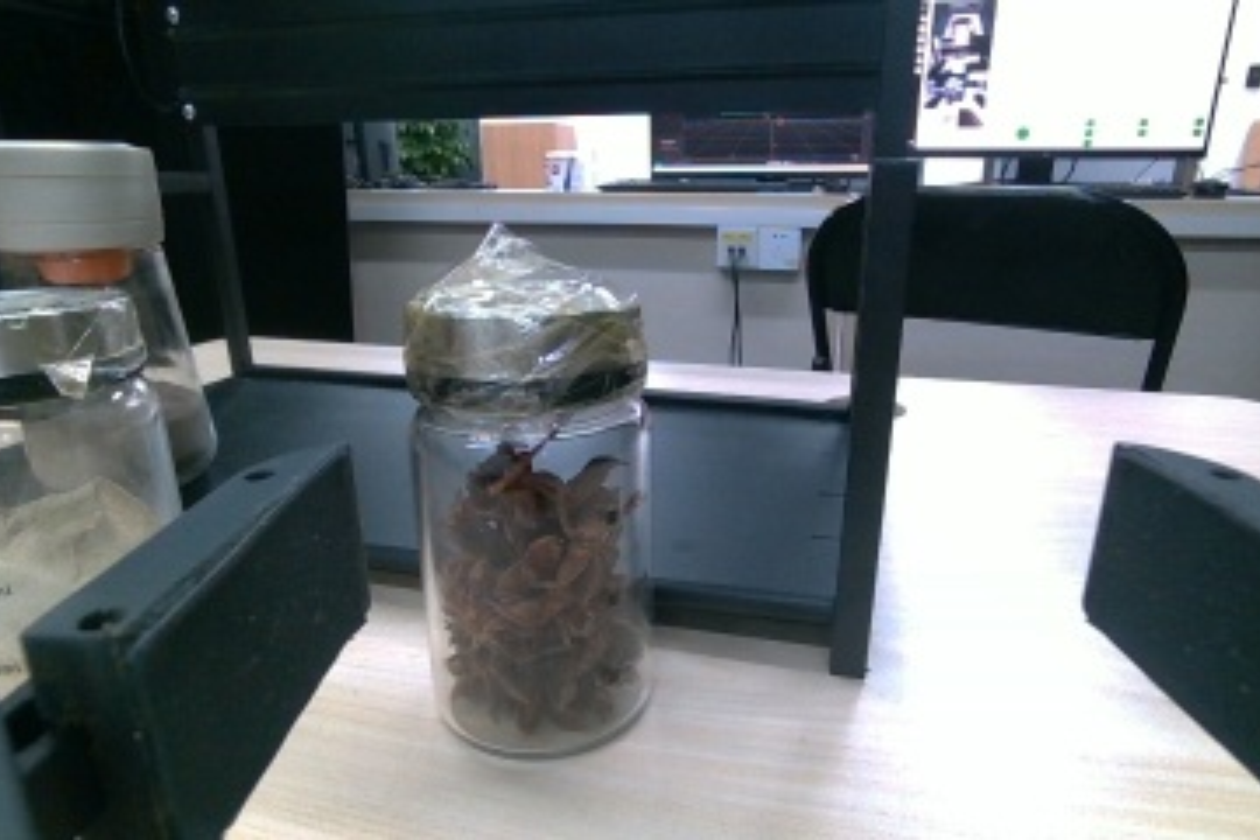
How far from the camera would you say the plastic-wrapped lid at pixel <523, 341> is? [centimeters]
18 centimeters.
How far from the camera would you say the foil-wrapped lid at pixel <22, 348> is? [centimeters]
20 centimeters.
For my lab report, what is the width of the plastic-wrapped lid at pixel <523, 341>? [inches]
2 inches.
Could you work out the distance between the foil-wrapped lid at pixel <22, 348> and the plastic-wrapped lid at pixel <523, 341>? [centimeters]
14 centimeters.
